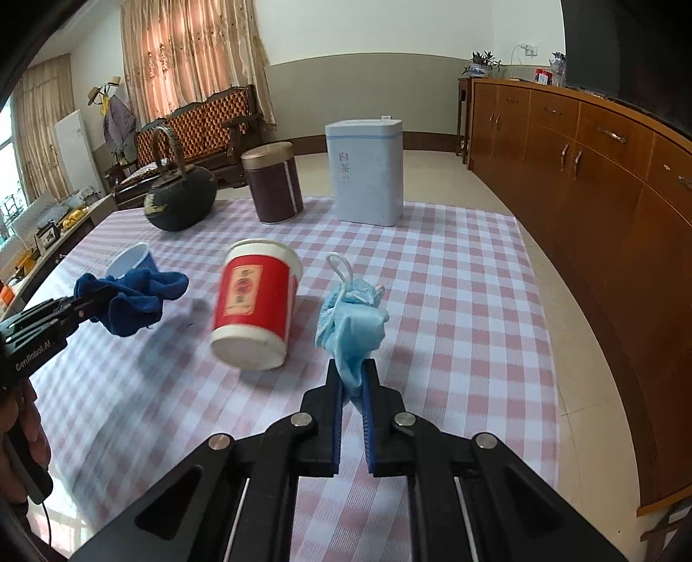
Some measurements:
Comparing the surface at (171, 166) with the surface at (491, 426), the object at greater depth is the surface at (171, 166).
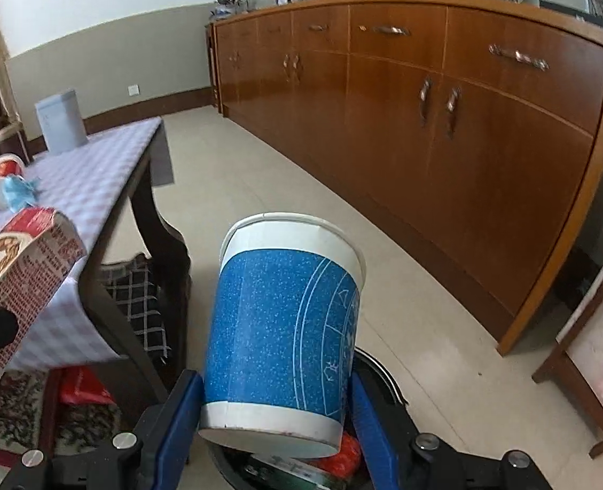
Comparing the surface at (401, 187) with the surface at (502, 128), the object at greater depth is the surface at (401, 187).
